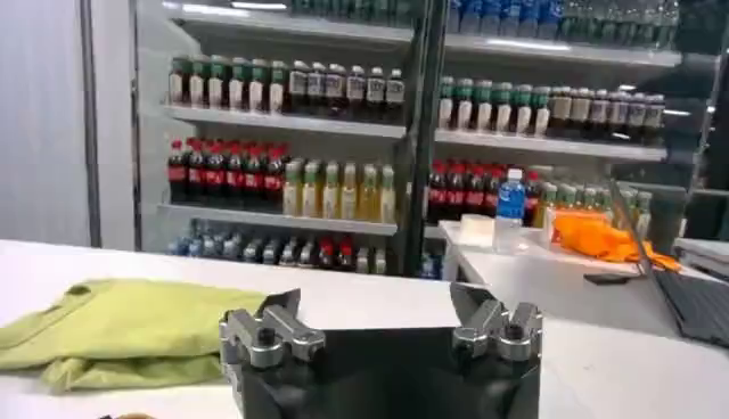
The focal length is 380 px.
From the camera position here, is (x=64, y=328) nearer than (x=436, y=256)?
Yes

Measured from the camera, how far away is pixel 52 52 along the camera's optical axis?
1886 mm

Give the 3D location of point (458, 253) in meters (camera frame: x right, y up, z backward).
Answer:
(0.222, -0.091, -0.935)

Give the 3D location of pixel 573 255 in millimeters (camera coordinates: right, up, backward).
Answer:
(532, -101, -974)

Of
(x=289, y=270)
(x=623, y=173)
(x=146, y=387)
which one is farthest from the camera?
(x=623, y=173)

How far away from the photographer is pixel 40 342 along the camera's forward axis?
1.210 feet

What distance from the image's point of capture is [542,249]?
100.1 centimetres

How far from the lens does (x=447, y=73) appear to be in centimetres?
149.4

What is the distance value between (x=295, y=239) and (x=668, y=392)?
136.5cm

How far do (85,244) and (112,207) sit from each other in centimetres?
26.2

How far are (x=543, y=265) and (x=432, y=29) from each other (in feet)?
2.694

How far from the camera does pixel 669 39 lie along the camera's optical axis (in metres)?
1.389

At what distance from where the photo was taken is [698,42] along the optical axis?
139.4 centimetres

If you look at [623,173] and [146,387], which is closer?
[146,387]

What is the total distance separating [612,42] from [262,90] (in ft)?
4.358

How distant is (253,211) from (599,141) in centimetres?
134.6

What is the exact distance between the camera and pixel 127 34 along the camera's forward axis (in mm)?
1873

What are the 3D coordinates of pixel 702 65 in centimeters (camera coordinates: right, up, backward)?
(124.9, 56.6, -140.0)

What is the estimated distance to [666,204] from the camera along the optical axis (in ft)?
4.736

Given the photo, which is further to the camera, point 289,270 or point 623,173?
point 623,173

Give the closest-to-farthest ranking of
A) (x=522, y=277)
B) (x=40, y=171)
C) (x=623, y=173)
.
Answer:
(x=522, y=277) < (x=623, y=173) < (x=40, y=171)

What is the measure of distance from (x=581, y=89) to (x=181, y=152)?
151.8 cm

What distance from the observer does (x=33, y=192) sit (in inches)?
79.28
